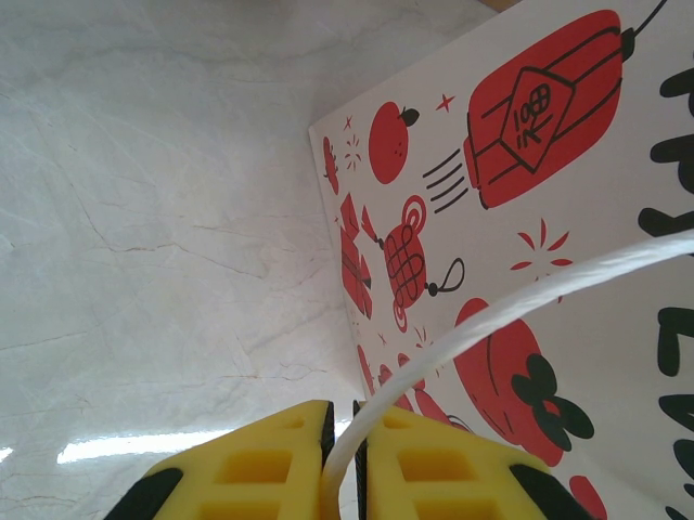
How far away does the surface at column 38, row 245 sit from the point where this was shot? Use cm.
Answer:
23.4 cm
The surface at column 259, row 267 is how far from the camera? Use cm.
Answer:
28.7 cm
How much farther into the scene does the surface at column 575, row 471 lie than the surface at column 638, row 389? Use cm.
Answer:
2.5 cm
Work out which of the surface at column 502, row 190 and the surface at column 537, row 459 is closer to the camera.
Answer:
The surface at column 537, row 459
